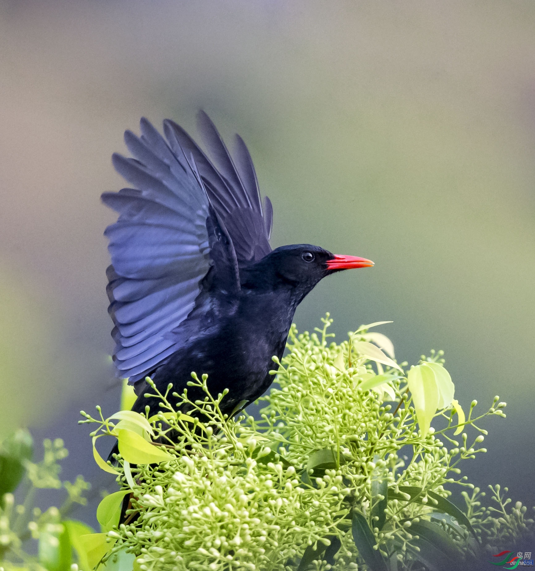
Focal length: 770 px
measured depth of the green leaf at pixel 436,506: 392 millimetres
